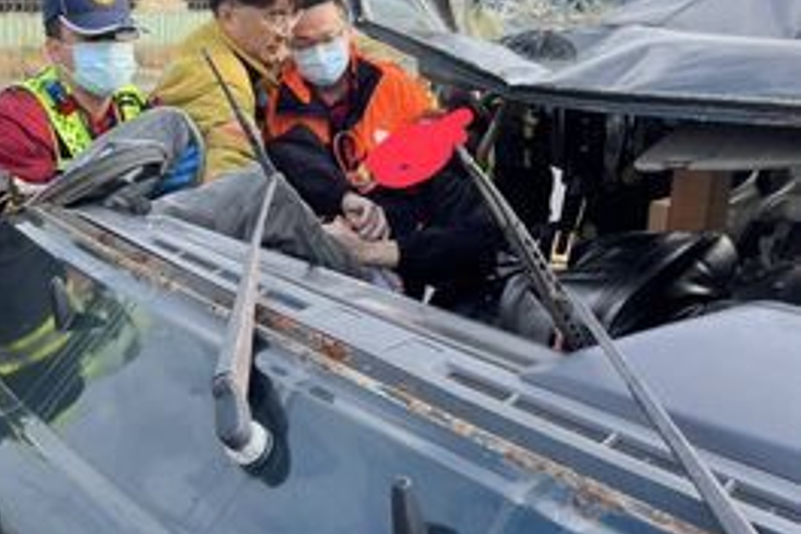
The distance from the police officer at column 65, row 83 to the windshield wiper at column 241, row 320 is 1.95 m.
The estimated depth of the windshield wiper at column 241, row 320 from the camera is 2.27 m.
From the lens, the spot at pixel column 280, row 92 is about 3.66 m away.
The police officer at column 65, row 83 is at a depth of 4.10 m.
Looking at the spot at pixel column 799, row 502 and the man wearing white face mask at column 344, row 144, the camera sits closer to the spot at pixel column 799, row 502.
